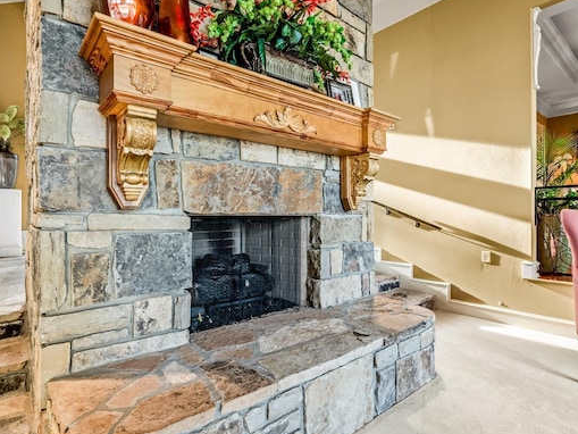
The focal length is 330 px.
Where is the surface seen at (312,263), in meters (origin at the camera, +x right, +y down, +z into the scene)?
(0.15, 0.30, 2.16)

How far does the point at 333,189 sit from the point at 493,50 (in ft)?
8.55

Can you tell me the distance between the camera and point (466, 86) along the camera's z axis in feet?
12.1

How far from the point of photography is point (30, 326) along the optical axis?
1590 mm

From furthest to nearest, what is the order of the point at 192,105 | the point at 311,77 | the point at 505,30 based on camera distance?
the point at 505,30
the point at 311,77
the point at 192,105

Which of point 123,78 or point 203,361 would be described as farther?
point 203,361

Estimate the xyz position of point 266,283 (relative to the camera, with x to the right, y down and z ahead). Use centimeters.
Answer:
(-17, 48, 236)

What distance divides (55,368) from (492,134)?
3948 mm

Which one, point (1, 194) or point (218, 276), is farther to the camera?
point (1, 194)

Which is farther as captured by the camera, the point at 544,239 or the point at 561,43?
the point at 561,43

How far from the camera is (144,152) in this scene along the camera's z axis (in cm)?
121

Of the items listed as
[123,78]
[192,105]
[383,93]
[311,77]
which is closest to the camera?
[123,78]

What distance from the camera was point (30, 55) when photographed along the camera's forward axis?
1.81 metres

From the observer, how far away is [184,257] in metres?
1.48

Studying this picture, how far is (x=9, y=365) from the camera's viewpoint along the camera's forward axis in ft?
4.58

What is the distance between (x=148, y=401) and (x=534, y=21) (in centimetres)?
428

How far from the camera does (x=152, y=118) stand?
3.88ft

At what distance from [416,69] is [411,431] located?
380 cm

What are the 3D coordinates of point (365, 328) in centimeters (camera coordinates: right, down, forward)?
(40, 60, 181)

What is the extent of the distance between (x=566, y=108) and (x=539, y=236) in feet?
14.1

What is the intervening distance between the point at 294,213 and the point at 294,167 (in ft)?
0.90

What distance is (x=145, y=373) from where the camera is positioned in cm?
119

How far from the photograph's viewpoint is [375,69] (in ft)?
14.7
